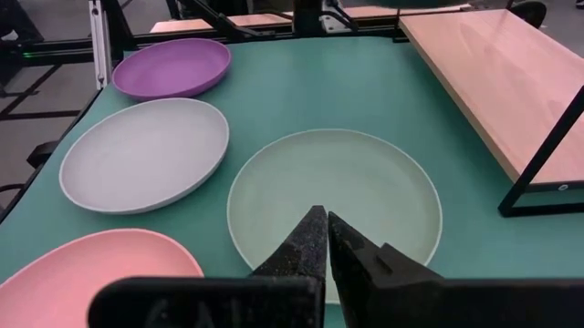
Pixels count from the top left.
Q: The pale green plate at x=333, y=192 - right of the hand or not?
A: yes
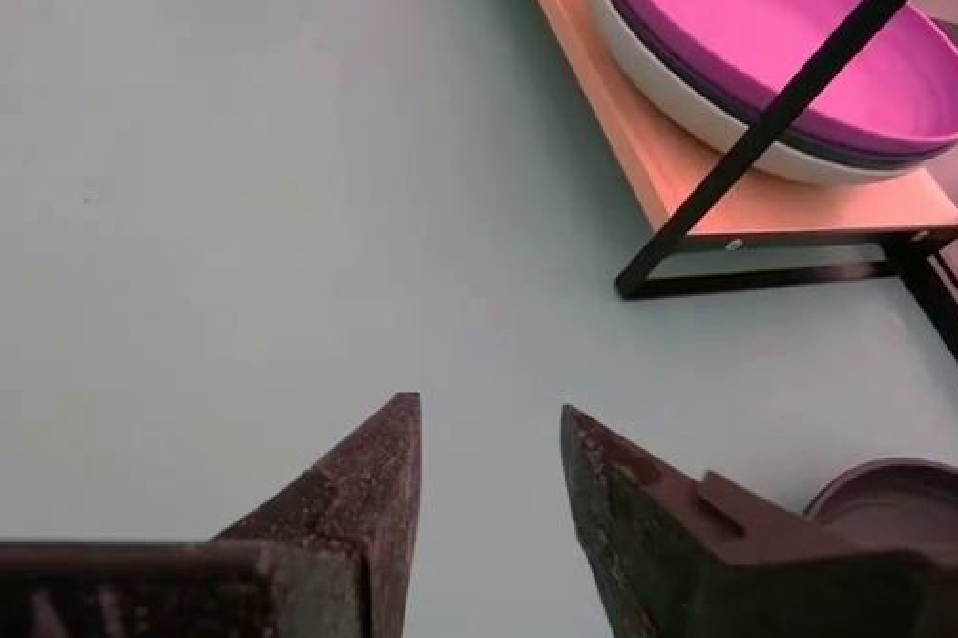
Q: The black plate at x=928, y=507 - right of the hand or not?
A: yes
